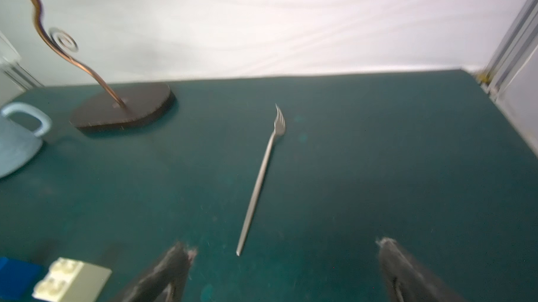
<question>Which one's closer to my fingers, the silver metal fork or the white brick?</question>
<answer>silver metal fork</answer>
